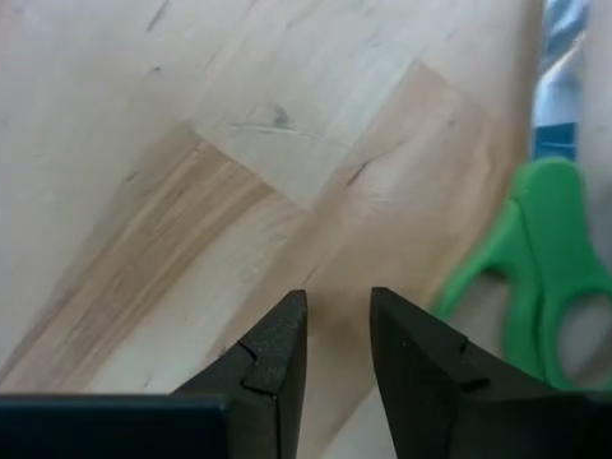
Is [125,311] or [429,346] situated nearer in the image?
[429,346]

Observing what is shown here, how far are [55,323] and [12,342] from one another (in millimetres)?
14

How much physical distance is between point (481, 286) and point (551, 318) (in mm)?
19

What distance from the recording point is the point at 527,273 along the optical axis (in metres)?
0.107

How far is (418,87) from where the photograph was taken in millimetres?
106

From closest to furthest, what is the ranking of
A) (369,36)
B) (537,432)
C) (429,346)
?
(537,432) → (429,346) → (369,36)

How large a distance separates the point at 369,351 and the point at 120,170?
8.2 cm

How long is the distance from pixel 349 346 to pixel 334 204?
0.039 metres

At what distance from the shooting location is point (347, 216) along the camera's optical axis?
110mm

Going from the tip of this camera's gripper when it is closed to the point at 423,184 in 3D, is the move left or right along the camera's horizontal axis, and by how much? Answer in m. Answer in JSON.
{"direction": "right", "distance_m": 0.022}

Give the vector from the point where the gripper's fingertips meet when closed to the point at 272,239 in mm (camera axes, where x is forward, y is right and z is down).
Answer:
(1, -18, -18)

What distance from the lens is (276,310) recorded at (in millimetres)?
90

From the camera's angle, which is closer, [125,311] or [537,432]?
[537,432]

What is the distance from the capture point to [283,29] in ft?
0.342

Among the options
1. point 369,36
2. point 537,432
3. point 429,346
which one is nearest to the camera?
point 537,432

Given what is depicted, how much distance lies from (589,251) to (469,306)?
1.28 inches

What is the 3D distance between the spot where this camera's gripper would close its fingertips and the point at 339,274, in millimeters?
8

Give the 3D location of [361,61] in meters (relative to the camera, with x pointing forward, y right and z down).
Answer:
(0.105, 0.014, -0.043)

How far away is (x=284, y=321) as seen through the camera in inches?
3.28

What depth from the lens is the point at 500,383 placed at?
6.0 centimetres

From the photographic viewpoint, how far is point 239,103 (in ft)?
0.348

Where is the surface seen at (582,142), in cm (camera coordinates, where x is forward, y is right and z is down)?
(10.9, 7.3, -2.3)

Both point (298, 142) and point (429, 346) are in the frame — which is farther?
point (298, 142)

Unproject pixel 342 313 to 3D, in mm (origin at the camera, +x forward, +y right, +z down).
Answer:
(113, 10, 23)

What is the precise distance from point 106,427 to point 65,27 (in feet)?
0.346

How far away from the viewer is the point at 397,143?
0.108 m

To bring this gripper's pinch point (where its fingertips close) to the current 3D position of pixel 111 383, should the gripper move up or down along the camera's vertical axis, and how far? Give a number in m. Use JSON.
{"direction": "down", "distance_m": 0.023}
